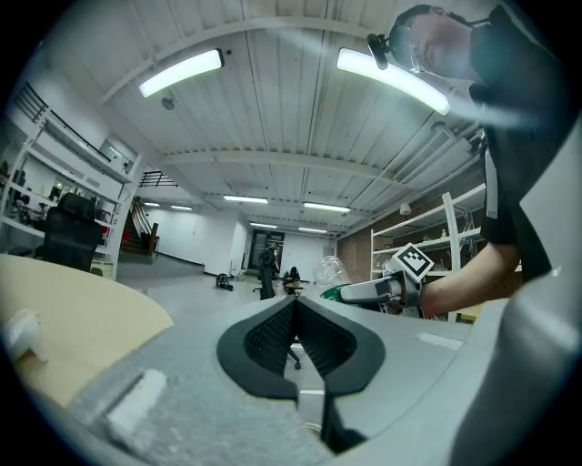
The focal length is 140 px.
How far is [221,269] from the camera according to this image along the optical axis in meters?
4.70

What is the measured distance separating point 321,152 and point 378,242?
9.697 ft

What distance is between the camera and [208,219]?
497.3 centimetres

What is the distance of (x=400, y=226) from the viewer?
213.9 cm

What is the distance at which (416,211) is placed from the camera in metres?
2.36

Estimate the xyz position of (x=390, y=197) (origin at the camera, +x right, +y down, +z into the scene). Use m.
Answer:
(2.579, -0.813, 3.129)

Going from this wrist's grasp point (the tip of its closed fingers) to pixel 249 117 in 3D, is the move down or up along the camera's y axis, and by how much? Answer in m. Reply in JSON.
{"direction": "up", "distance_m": 1.664}

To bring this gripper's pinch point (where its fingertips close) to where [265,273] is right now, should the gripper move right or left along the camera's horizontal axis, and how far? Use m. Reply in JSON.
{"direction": "left", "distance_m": 0.276}

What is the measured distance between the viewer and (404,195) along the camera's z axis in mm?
2853

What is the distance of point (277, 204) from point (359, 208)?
2619mm

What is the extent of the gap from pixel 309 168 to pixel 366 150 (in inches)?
44.62

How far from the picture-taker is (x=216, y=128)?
1793 mm

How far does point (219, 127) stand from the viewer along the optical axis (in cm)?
177.9

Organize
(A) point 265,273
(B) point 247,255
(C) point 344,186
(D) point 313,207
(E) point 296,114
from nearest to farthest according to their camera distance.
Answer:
(A) point 265,273
(E) point 296,114
(C) point 344,186
(D) point 313,207
(B) point 247,255

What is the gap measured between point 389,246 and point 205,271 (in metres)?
6.11

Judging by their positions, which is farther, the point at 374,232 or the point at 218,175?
the point at 374,232

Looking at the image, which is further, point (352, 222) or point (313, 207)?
point (352, 222)

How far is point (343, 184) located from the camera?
2.99m

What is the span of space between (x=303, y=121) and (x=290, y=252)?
492.8 centimetres

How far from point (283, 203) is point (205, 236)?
134.09 inches

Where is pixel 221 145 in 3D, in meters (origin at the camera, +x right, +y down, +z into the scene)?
(-1.335, -1.565, 2.162)

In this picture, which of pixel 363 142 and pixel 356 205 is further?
pixel 356 205

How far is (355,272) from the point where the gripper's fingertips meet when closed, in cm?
553.8

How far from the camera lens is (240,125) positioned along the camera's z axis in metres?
1.75

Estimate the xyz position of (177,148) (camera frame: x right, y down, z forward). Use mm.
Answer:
(-2463, -1714, 2168)

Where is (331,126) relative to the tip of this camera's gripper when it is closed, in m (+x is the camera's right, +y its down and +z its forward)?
(0.539, -1.512, 1.531)

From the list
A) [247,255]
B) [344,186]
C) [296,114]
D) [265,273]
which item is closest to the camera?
[265,273]
